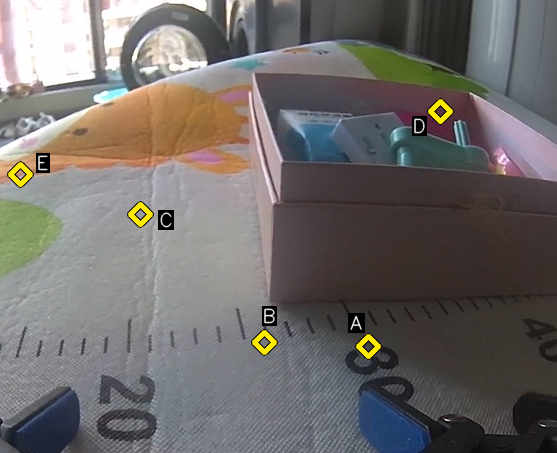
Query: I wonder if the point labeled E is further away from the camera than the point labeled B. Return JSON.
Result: {"answer": true}
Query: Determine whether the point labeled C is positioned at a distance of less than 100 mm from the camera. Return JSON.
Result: {"answer": false}
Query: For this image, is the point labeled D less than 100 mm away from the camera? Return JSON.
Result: {"answer": false}
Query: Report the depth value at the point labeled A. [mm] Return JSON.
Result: {"answer_mm": 179}
